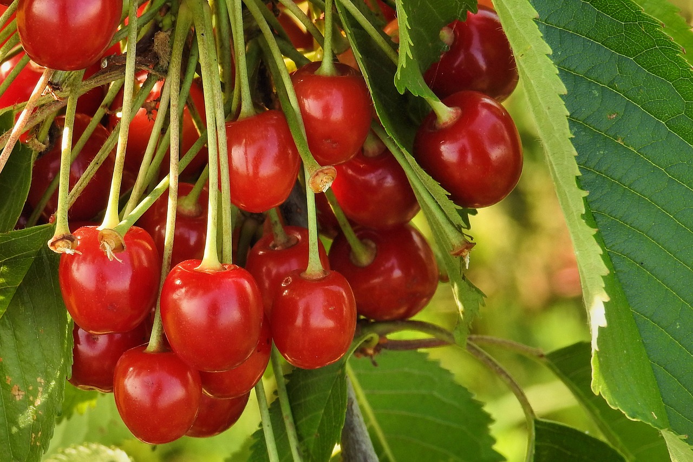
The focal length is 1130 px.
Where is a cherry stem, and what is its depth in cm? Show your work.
Position in the image: (124, 124)
Edge pixels: (111, 228), (136, 5)
Span in pixels = √((136 - 111)² + (228 - 5)²) = 224 px
True span ≈ 3.8 cm
Depth = focal length × true span / span in pixels = 1130 × 3.8 / 224 = 19.2 cm
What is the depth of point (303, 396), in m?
0.25
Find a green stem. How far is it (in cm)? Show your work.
Position in the image: (290, 105)
Edge pixels: (252, 0), (324, 190)
Span in pixels = √((324 - 252)² + (190 - 0)²) = 203 px
True span ≈ 3.6 cm
Depth = focal length × true span / span in pixels = 1130 × 3.6 / 203 = 20.0 cm
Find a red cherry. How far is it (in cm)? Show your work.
Position in the image: (472, 151)
Edge pixels: (450, 96), (492, 204)
Span in pixels = √((492 - 450)² + (204 - 96)²) = 116 px
True span ≈ 2.2 cm
Depth = focal length × true span / span in pixels = 1130 × 2.2 / 116 = 21.4 cm
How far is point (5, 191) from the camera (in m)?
0.22
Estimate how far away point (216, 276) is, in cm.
18.7
